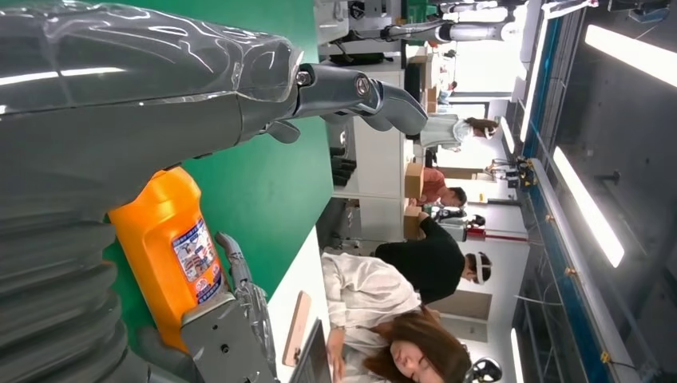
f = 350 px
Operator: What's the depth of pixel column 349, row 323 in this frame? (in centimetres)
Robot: 107
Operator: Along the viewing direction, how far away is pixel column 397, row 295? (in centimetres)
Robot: 107
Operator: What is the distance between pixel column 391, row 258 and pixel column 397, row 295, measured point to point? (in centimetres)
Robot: 127
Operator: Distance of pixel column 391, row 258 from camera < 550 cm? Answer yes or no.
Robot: yes
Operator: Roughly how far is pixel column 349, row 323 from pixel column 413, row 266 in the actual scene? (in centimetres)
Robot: 129
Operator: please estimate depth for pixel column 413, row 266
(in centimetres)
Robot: 227
